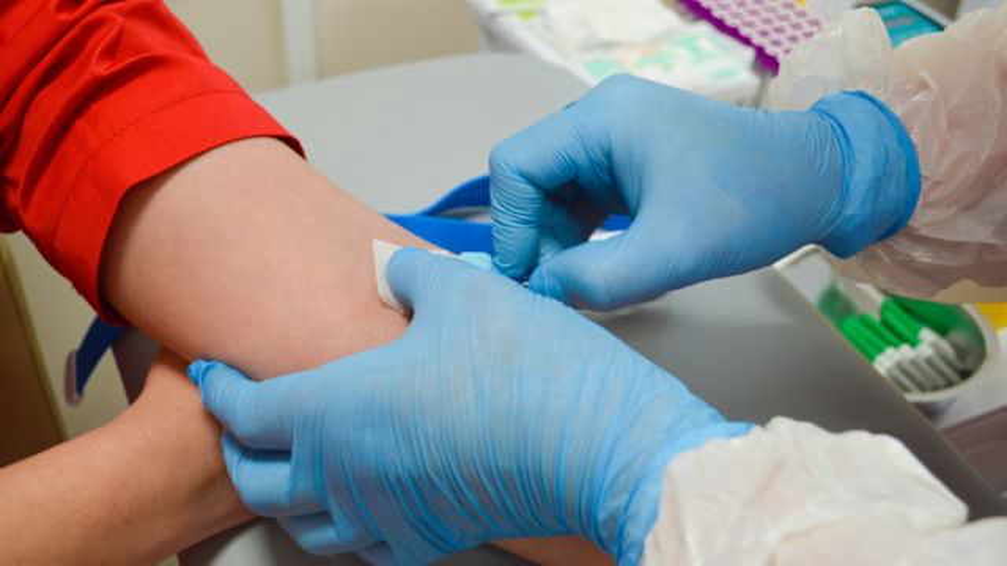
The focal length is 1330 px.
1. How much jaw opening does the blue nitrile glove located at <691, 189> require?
Roughly 8.0 centimeters.
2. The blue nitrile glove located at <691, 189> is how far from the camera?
Maybe 54.5 centimeters.
